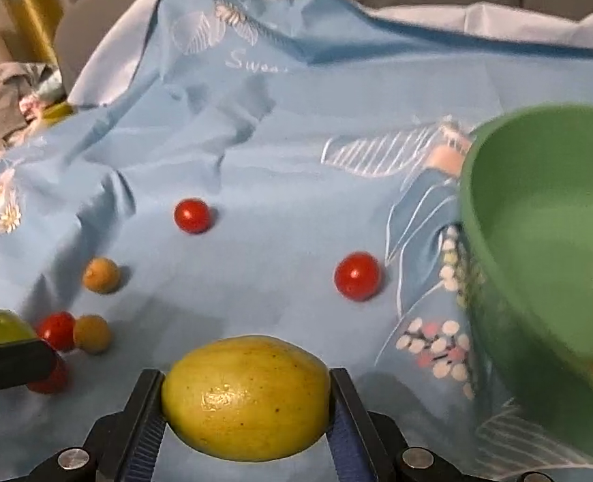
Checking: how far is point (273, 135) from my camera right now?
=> 0.381 m
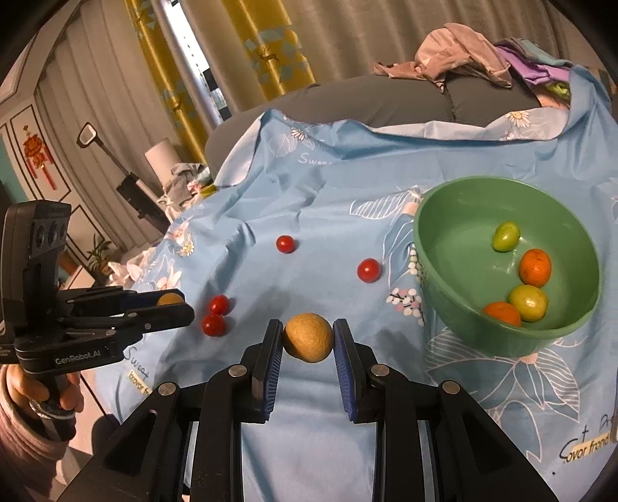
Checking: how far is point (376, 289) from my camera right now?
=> 0.255 m
